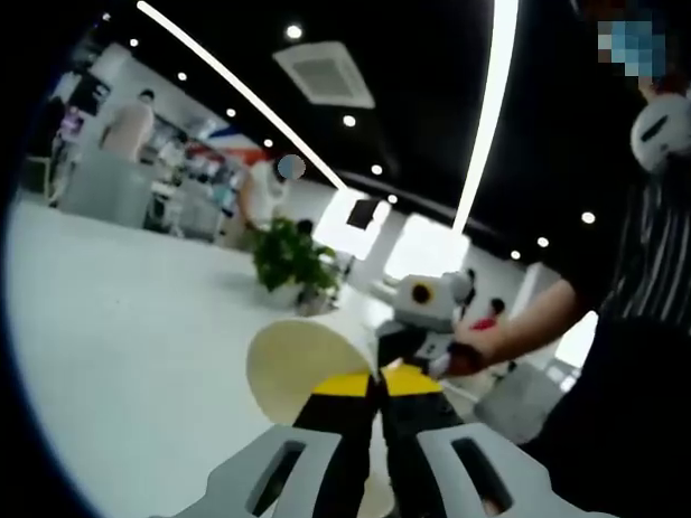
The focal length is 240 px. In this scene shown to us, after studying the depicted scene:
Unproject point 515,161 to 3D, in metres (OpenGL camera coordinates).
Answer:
(2.071, 1.255, -2.229)

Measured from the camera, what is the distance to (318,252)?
0.839 m

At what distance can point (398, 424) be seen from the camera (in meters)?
0.062

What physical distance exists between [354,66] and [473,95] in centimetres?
122.8

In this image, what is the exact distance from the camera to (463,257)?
16.201 ft

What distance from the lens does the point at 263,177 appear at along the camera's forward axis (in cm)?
148.0

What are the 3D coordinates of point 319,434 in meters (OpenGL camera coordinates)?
(-0.010, -0.054, -0.059)

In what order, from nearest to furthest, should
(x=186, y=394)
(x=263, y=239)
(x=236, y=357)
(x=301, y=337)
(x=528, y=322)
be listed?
(x=301, y=337) < (x=186, y=394) < (x=528, y=322) < (x=236, y=357) < (x=263, y=239)

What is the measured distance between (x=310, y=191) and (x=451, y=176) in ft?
12.390

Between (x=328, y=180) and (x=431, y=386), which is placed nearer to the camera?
(x=431, y=386)

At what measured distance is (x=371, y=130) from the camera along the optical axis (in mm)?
3380

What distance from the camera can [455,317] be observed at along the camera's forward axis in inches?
9.94

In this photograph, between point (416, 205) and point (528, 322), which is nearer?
point (528, 322)

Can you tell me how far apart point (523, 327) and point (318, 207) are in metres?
5.971

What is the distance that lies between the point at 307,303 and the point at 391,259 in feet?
15.348

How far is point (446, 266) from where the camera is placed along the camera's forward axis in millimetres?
5016

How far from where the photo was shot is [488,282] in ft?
15.333

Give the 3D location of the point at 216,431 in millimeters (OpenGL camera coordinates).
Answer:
(-189, -234, -231)

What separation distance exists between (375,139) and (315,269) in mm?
3483

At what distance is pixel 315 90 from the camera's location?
2.110m

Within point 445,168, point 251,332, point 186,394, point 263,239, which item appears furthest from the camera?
point 445,168

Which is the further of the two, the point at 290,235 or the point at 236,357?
the point at 290,235

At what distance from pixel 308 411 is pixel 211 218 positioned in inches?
106.28
